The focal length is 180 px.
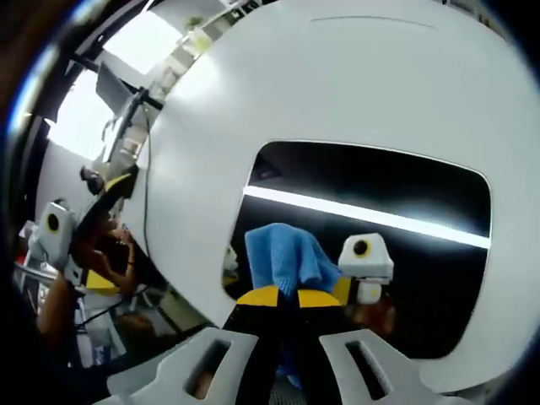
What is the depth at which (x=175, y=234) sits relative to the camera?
21.8 centimetres

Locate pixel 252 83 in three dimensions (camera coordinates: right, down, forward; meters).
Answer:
(-0.042, -0.189, 0.225)

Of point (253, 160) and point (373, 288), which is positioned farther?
point (253, 160)

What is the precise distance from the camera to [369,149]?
0.128 m

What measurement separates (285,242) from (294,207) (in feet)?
0.129

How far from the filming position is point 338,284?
0.109 m

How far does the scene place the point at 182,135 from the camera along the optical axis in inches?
11.04

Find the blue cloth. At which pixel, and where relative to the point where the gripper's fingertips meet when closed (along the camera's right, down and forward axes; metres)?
(283,256), offset (-0.009, -0.024, -0.019)

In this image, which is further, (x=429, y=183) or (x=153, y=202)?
(x=153, y=202)

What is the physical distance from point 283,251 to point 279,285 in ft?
0.071

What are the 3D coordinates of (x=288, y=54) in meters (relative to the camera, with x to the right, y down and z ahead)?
(0.015, -0.250, 0.213)

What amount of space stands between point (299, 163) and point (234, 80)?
23.8 centimetres

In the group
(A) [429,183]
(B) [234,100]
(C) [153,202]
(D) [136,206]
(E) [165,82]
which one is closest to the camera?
(A) [429,183]

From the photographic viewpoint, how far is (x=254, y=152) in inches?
7.30

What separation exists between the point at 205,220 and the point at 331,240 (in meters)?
0.143

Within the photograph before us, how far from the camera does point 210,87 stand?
292 mm

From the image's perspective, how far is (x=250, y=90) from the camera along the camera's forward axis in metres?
0.222

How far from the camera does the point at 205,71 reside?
0.350m
